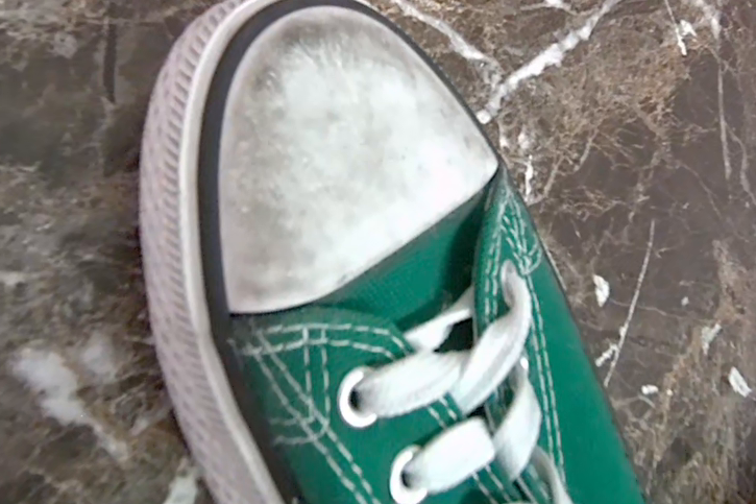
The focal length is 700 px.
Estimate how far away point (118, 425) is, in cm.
13.7
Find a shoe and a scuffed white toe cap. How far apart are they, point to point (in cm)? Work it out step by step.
Shoe: pixel (364, 328), depth ≈ 12.5 cm
Scuffed white toe cap: pixel (358, 153), depth ≈ 13.3 cm
Offset across the image ≈ 2.9 cm
Depth offset = 13.3 - 12.5 = 0.8 cm
Distance = √(offset across the image² + depth offset²) = √(2.9² + 0.8²) = 3.0 cm
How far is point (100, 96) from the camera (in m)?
0.150
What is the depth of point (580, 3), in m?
0.242
